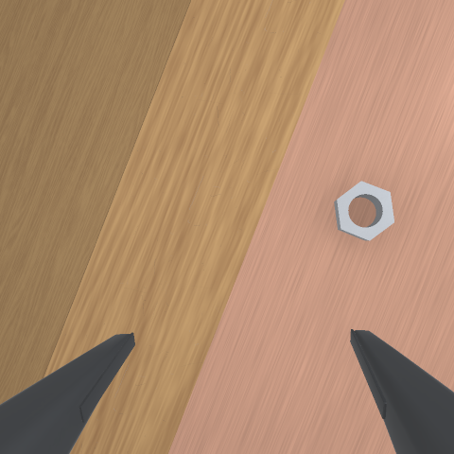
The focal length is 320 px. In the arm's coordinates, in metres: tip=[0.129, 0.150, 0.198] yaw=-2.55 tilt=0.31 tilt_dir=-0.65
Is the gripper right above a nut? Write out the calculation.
Nut: pixel (379, 204)
Where the gripper would land: (275, 278)
Offset right in the image ≈ 0.080 m
Offset up in the image ≈ 0.057 m
Image right, in the arm's axes = (cos(yaw), sin(yaw)) = (cos(-2.55), sin(-2.55)) = (-0.830, -0.558)
Image up, in the arm's axes = (-sin(yaw), cos(yaw)) = (0.558, -0.830)
Move = offset right * image right + offset up * image up = 0.080 * (-0.830, -0.558) + 0.057 * (0.558, -0.830) = (-0.035, -0.092) m
Target = tip + move = (0.129, 0.150) + (-0.035, -0.092) = (0.094, 0.058) m
Distance to move = sqrt((-0.035)^2 + (-0.092)^2) = 0.098 m
Lined up (within 0.02 m)? 0.098 >= 0.02, so no
